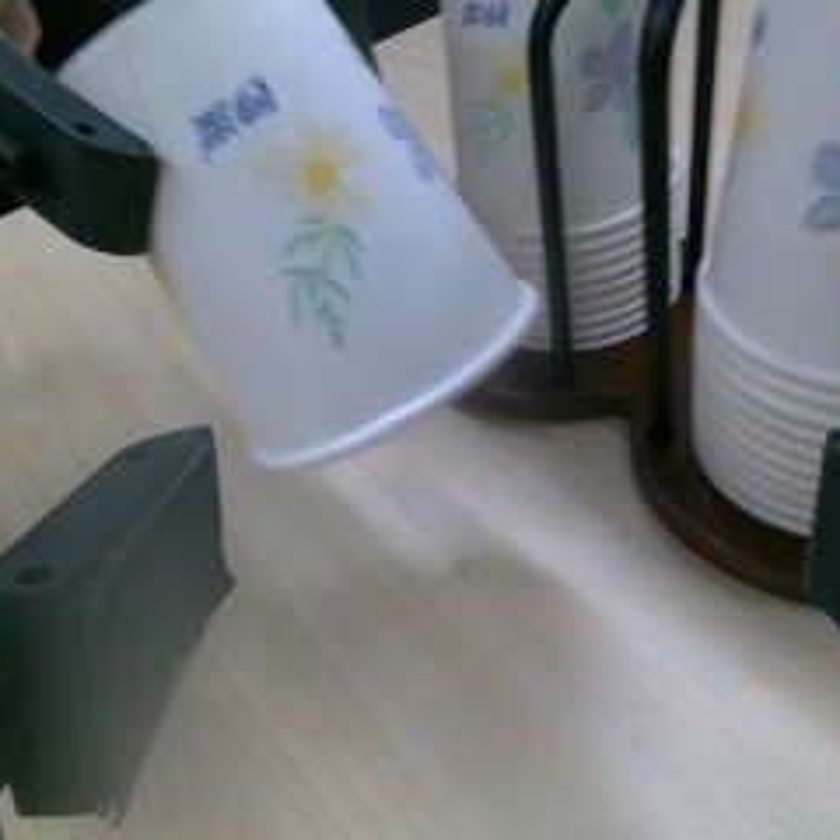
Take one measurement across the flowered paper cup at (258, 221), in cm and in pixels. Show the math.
True size ≈ 5.3 cm
Opposite edges: (166, 268), (419, 141)
Size in the image = sqrt((419 - 166)^2 + (268 - 141)^2) = 283 px
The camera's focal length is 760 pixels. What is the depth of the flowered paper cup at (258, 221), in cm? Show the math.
Distance = focal length * true size / size in the image = 760 * 5.3 / 283 = 14.2 cm
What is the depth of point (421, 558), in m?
0.217
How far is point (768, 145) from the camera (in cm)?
13.9
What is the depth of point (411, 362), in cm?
14.1
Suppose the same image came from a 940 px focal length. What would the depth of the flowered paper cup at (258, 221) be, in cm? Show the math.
Distance = focal length * true size / size in the image = 940 * 5.3 / 283 = 17.6 cm
